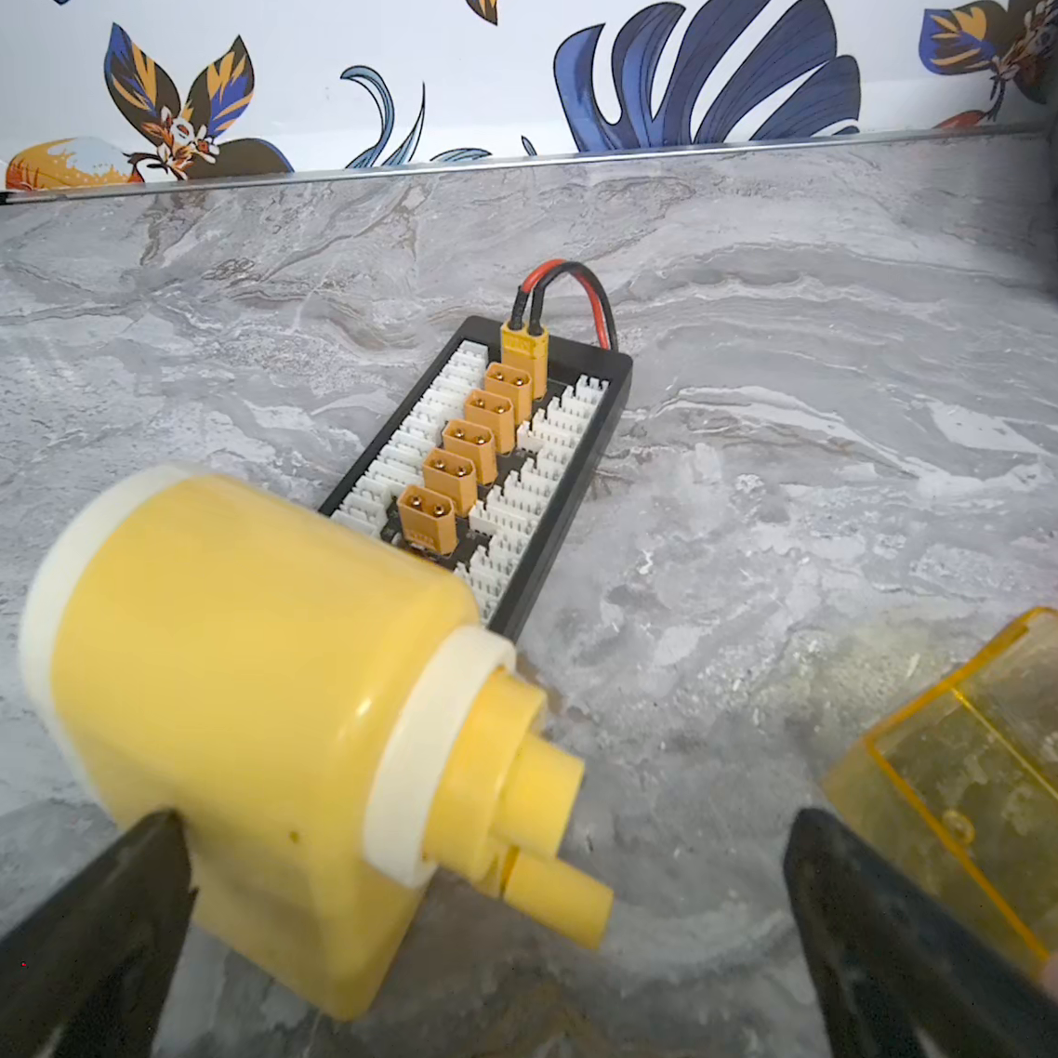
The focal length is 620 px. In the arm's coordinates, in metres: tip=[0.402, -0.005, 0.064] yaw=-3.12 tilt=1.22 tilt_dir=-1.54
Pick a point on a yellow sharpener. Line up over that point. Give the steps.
Yellow sharpener: pixel (270, 678)
Spot straight below the gripper: (490, 847)
Gap right in the picture ≈ -0.028 m
Gap up in the picture ≈ 0.011 m
Picture right, in the arm's axes = (cos(yaw), sin(yaw)) = (cos(-3.12), sin(-3.12)) = (-1.000, -0.022)
Picture up, in the arm's axes = (-sin(yaw), cos(yaw)) = (0.022, -1.000)
Move = gap right × picture right + gap up × picture up = -0.028 × (-1.000, -0.022) + 0.011 × (0.022, -1.000) = (0.028, -0.010) m
Goal = tip + move = (0.402, -0.005) + (0.028, -0.010) = (0.430, -0.015) m
Distance to move = √(0.028² + (-0.010)²) = 0.030 m
Lined up before moving (within 0.02 m)? 0.030 ≥ 0.02, so no
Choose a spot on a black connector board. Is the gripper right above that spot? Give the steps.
Black connector board: pixel (511, 535)
Spot straight below the gripper: (490, 847)
Gap right in the picture ≈ 0.005 m
Gap up in the picture ≈ 0.086 m
Picture right, in the arm's axes = (cos(yaw), sin(yaw)) = (cos(-3.12), sin(-3.12)) = (-1.000, -0.022)
Picture up, in the arm's axes = (-sin(yaw), cos(yaw)) = (0.022, -1.000)
Move = gap right × picture right + gap up × picture up = 0.005 × (-1.000, -0.022) + 0.086 × (0.022, -1.000) = (-0.003, -0.086) m
Goal = tip + move = (0.402, -0.005) + (-0.003, -0.086) = (0.399, -0.091) m
Distance to move = √((-0.003)² + (-0.086)²) = 0.086 m
Lined up (within 0.02 m)? 0.086 ≥ 0.02, so no
